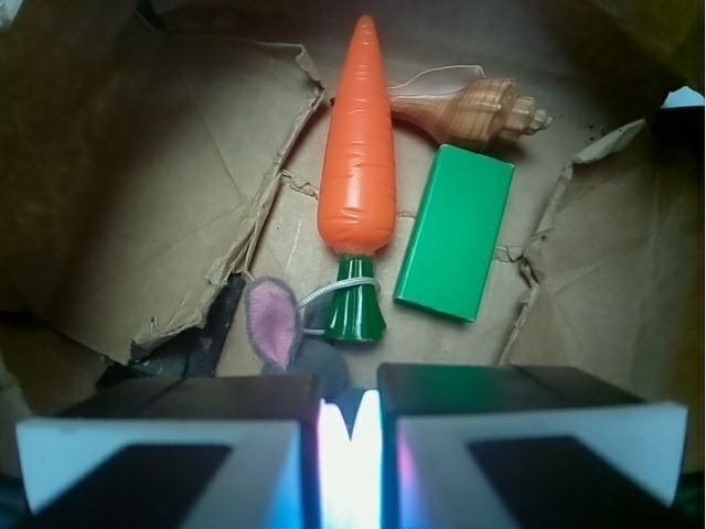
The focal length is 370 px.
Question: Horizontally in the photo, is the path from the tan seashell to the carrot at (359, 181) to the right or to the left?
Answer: left

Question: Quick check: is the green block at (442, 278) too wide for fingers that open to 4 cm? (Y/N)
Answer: N

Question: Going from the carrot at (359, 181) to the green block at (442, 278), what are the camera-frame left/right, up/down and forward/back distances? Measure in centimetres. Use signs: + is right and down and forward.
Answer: (+3.0, +3.5, +0.2)

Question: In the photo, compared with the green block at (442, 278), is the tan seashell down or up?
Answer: up

